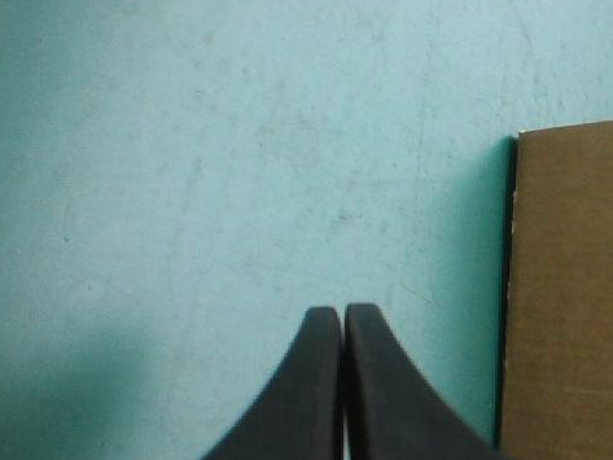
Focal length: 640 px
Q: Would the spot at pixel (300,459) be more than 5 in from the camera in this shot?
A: no
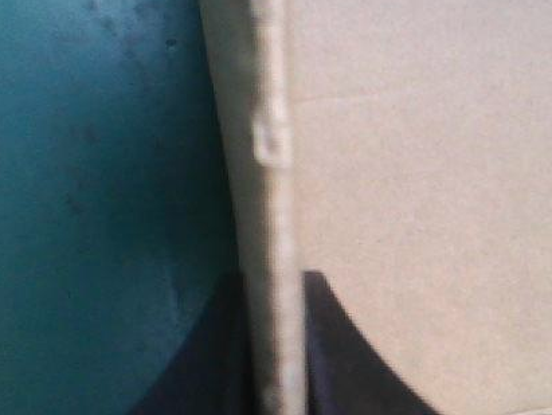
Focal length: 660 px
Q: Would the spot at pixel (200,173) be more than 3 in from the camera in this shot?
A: yes
